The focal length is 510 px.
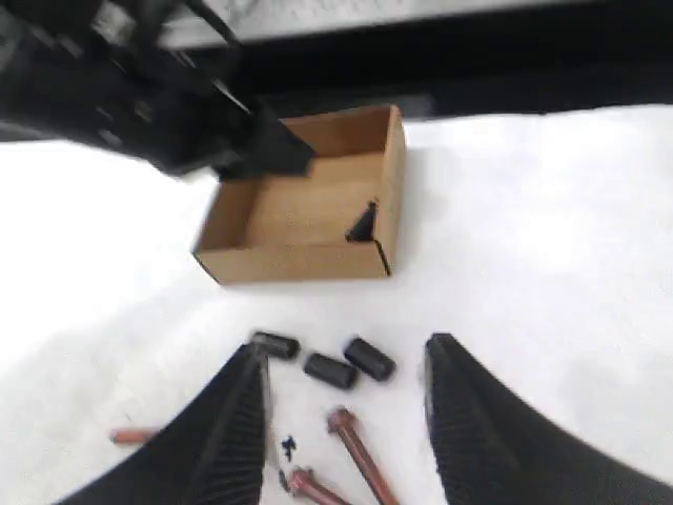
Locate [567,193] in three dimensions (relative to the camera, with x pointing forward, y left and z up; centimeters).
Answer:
(39.3, -17.3, 2.8)

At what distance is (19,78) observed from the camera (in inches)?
8.91

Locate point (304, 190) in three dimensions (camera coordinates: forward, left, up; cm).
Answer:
(48.2, 3.3, 3.7)

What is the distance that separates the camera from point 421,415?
0.314 metres

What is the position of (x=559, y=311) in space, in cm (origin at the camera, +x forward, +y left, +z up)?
(33.2, -14.1, -5.3)

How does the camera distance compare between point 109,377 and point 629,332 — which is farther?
point 109,377

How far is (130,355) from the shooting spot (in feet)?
1.354

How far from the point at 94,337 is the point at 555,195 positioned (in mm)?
393

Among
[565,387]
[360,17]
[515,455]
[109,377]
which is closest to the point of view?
[515,455]

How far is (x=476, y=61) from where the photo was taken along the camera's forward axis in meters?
0.526

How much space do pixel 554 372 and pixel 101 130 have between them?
28.6cm

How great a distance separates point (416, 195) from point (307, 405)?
19.6cm

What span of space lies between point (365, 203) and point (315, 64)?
8.64 inches

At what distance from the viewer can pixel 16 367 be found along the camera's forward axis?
0.439 metres

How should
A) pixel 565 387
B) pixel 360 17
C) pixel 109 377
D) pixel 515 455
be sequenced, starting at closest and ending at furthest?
pixel 515 455 → pixel 565 387 → pixel 109 377 → pixel 360 17

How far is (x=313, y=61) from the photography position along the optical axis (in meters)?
0.582

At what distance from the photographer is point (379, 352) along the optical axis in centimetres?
33.8

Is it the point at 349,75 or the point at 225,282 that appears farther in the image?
the point at 349,75

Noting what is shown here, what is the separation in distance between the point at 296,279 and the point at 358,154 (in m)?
0.151

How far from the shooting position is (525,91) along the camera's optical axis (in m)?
0.493

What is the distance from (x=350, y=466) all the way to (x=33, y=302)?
0.355 metres

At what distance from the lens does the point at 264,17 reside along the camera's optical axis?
0.604 metres

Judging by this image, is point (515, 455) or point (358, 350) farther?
point (358, 350)
